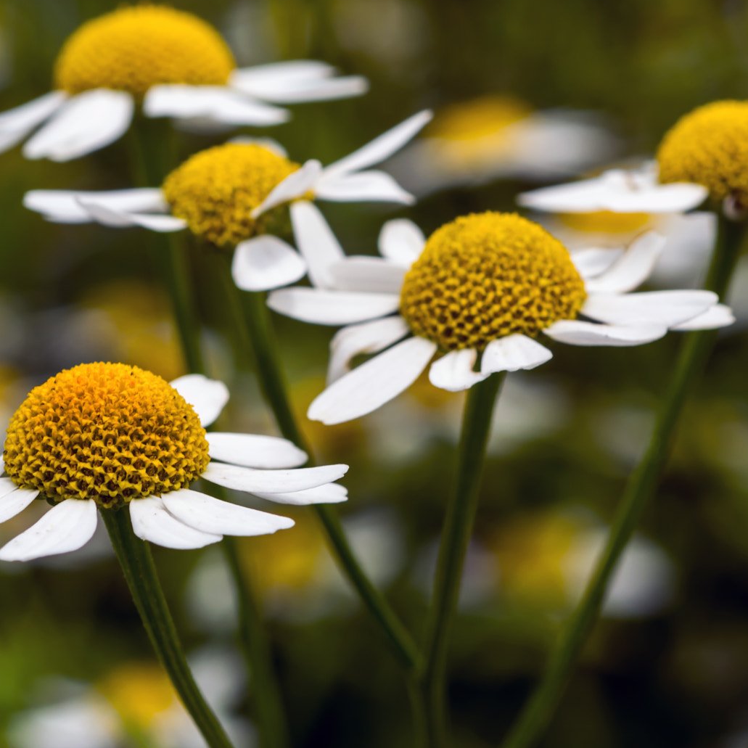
Measured from the camera, the slender plant stalk near 292,431 is 82mm away.
Looking through the camera, the drooping white petal near 372,383 is about 78mm away.
The estimated depth of the chamomile blossom near 117,469 from the camera is 70mm.
